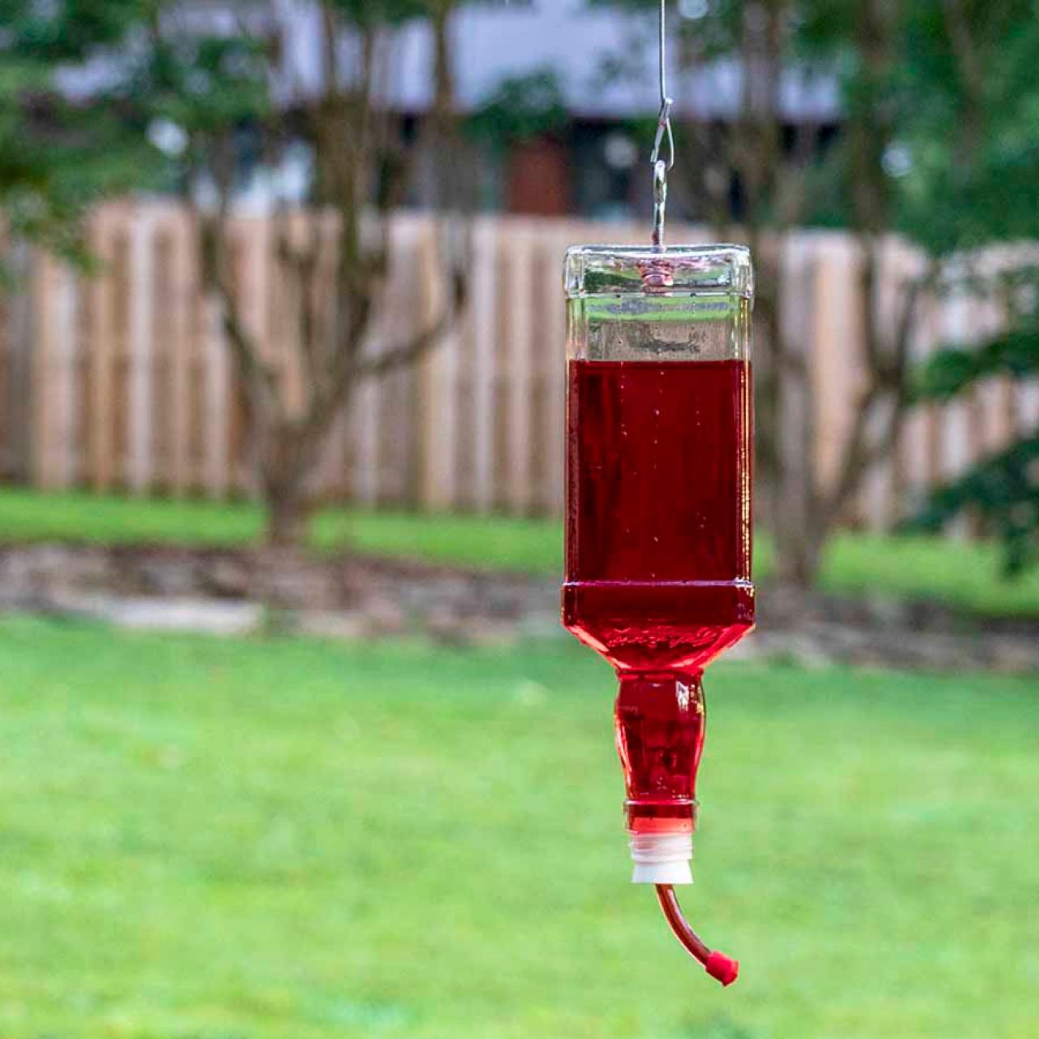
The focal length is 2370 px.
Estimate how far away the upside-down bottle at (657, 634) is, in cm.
121.2
